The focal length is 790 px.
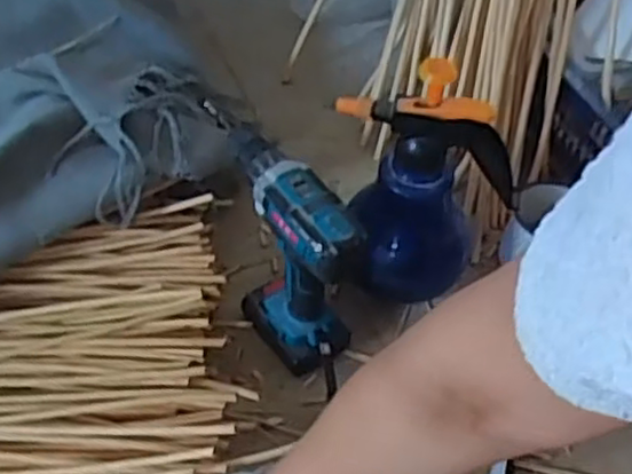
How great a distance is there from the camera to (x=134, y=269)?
2.667 feet

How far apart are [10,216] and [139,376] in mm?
206

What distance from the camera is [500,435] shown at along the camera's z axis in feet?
1.22

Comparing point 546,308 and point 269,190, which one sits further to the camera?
point 269,190

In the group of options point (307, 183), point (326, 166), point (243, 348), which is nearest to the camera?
point (307, 183)

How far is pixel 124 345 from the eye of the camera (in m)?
0.75

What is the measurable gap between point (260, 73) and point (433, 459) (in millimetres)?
786

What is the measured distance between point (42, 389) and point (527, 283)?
541 millimetres

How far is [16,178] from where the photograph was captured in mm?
776

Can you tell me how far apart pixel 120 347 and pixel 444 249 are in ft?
1.11

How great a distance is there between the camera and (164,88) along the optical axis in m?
0.86

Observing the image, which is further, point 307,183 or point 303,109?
point 303,109

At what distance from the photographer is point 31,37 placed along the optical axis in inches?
36.91

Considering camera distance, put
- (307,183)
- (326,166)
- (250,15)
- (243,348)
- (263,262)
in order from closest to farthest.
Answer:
(307,183), (243,348), (263,262), (326,166), (250,15)

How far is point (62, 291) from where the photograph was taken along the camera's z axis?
79.1 centimetres

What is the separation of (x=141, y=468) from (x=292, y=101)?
587 mm

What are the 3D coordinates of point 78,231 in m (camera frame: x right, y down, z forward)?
(-0.247, -0.005, 0.812)

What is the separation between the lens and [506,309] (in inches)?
13.66

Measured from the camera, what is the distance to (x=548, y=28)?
983mm

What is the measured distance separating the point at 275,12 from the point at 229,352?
0.66 meters

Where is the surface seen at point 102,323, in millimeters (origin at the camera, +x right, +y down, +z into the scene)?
(-210, 85, 769)

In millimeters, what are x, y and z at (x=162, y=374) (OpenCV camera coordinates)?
(-143, 128, 729)

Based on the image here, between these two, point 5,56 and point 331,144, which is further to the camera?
point 331,144
